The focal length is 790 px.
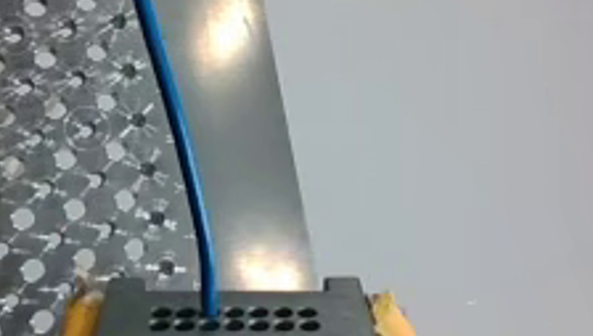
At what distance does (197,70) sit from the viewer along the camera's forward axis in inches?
12.66

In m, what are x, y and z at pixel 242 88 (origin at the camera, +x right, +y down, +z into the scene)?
(-0.022, -0.033, 0.327)

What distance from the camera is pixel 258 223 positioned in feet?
1.061

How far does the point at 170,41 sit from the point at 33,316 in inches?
4.76

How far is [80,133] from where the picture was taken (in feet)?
0.999

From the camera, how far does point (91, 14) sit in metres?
0.309

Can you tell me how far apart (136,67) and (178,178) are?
0.154 ft

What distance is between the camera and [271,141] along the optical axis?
0.329m

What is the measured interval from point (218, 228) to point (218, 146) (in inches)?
1.31

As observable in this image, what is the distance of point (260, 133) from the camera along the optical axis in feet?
1.076

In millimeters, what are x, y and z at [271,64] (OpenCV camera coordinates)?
(-11, -43, 333)

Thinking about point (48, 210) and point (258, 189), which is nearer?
point (48, 210)

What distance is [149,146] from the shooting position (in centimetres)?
31.1

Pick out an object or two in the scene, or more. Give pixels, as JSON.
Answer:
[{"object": "blue cable", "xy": [176, 120]}, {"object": "black connector", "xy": [236, 334]}]

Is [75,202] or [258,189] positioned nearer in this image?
[75,202]

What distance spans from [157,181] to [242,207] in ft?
0.119

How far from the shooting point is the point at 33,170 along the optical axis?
0.295 m
